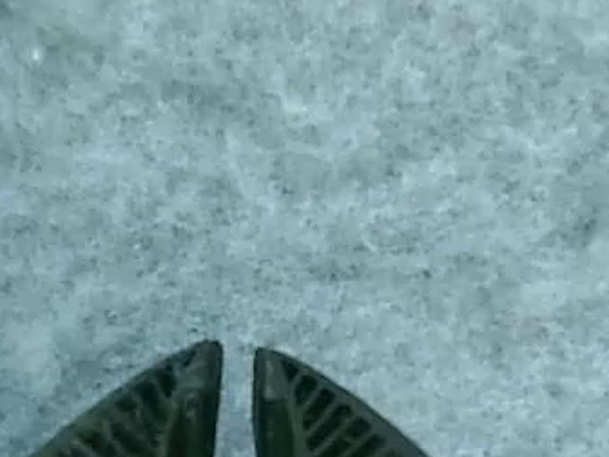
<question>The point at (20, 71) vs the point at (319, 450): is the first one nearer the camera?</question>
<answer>no</answer>
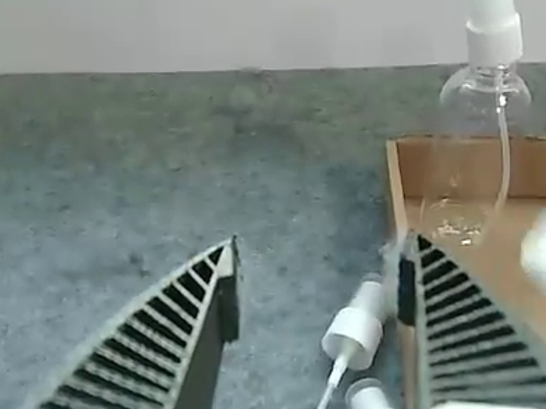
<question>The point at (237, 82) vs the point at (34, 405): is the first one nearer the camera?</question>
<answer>no</answer>
